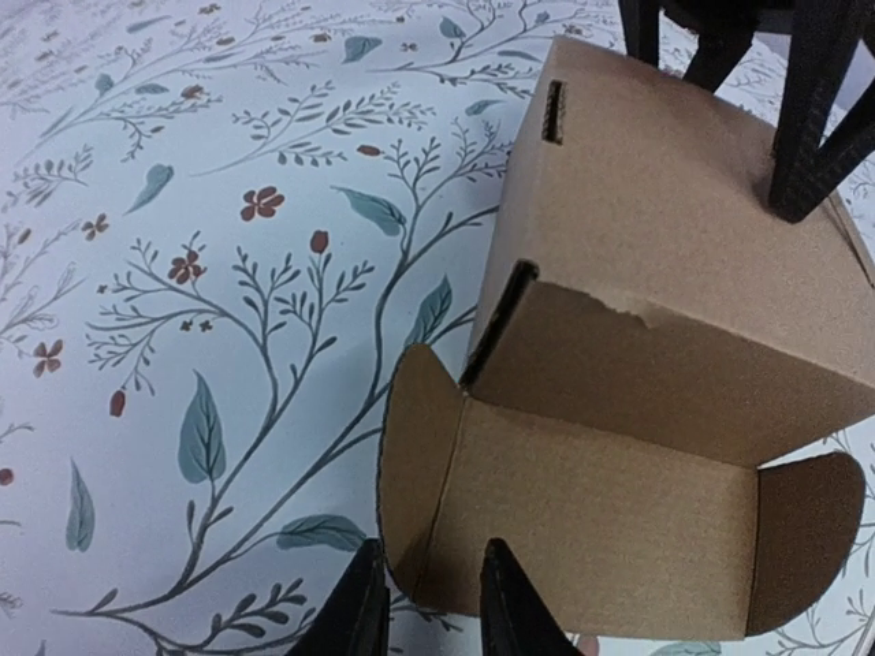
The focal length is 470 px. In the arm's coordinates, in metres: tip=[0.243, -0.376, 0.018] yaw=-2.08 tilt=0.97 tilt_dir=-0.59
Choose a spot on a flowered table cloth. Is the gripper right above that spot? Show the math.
Flowered table cloth: at (250, 187)
Where the gripper would land: (429, 561)
Error right in the image ≈ -0.068 m
Error up in the image ≈ 0.121 m
Image right, in the arm's axes = (cos(yaw), sin(yaw)) = (cos(-2.08), sin(-2.08)) = (-0.487, -0.873)
Image up, in the arm's axes = (-sin(yaw), cos(yaw)) = (0.873, -0.487)
Move = error right × image right + error up × image up = -0.068 × (-0.487, -0.873) + 0.121 × (0.873, -0.487) = (0.139, 0.000) m
New position = tip + move = (0.243, -0.376) + (0.139, 0.000) = (0.382, -0.376) m
Length of the move = √(0.139² + 0.000²) = 0.139 m
Lined up (within 0.02 m)? 0.139 ≥ 0.02, so no
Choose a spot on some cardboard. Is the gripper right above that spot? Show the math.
Cardboard: at (673, 338)
Where the gripper would land: (429, 561)
Error right in the image ≈ 0.042 m
Error up in the image ≈ 0.037 m
Image right, in the arm's axes = (cos(yaw), sin(yaw)) = (cos(-2.08), sin(-2.08)) = (-0.487, -0.873)
Image up, in the arm's axes = (-sin(yaw), cos(yaw)) = (0.873, -0.487)
Move = error right × image right + error up × image up = 0.042 × (-0.487, -0.873) + 0.037 × (0.873, -0.487) = (0.012, -0.055) m
New position = tip + move = (0.243, -0.376) + (0.012, -0.055) = (0.255, -0.431) m
Length of the move = √(0.012² + (-0.055)²) = 0.056 m
Lined up (within 0.02 m)? 0.056 ≥ 0.02, so no
